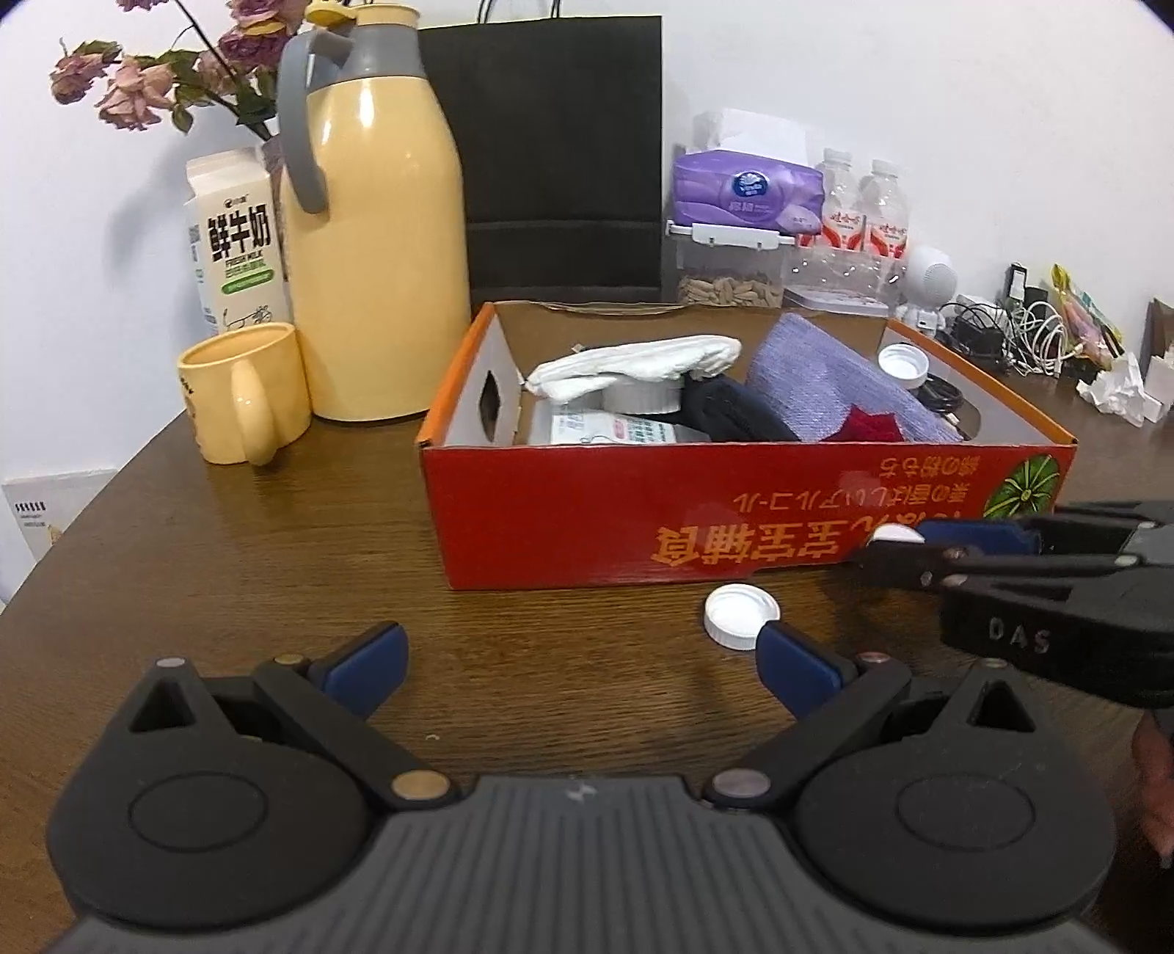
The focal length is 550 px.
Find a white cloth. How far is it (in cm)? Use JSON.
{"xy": [703, 356], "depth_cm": 22.1}
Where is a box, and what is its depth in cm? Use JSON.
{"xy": [523, 518], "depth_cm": 20.5}
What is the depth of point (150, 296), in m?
0.519
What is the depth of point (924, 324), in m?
0.571
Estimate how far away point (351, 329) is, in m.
0.337
